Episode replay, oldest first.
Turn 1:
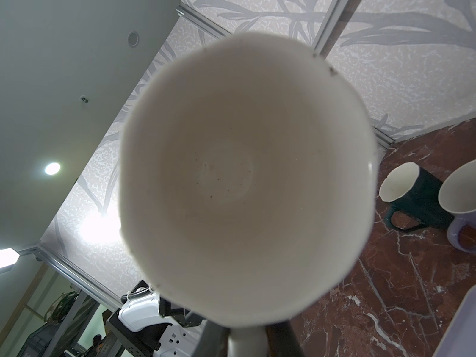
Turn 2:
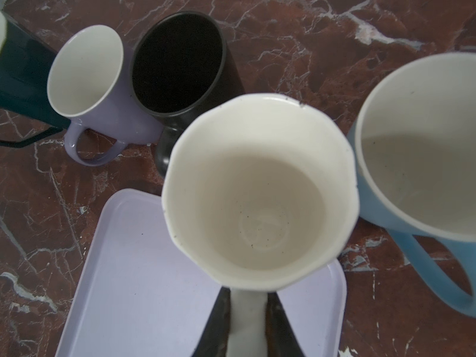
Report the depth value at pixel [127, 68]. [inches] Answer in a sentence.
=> In this image, the depth of pixel [127, 68] is roughly 7.2 inches.
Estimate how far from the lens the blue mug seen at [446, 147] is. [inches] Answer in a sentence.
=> The range from the camera to the blue mug seen at [446, 147] is 4.9 inches.
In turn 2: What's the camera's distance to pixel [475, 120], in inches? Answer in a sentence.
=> The depth of pixel [475, 120] is 4.1 inches.
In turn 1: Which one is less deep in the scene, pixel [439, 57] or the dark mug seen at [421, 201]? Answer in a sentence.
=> Checking pixel [439, 57] against the dark mug seen at [421, 201], the one with less depth is the dark mug seen at [421, 201].
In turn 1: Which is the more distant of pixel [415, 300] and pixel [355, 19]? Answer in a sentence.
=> Between pixel [415, 300] and pixel [355, 19], the greater distance from the camera belongs to pixel [355, 19].
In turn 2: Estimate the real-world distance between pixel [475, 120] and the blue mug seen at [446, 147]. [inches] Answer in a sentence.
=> The distance of pixel [475, 120] from the blue mug seen at [446, 147] is about 0.9 inches.
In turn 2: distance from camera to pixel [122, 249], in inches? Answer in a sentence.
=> Relative to the camera, pixel [122, 249] sits at a depth of 9.5 inches.
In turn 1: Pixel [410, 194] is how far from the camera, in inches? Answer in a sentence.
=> In camera coordinates, pixel [410, 194] has a depth of 13.3 inches.
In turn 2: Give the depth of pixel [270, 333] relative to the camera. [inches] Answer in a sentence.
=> Measured from the camera, pixel [270, 333] is 2.4 inches away.
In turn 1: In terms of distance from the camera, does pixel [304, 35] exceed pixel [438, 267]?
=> Yes
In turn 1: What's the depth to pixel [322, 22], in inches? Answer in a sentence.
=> Pixel [322, 22] appears at a camera distance of 18.5 inches.
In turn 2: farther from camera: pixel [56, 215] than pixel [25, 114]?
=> Yes
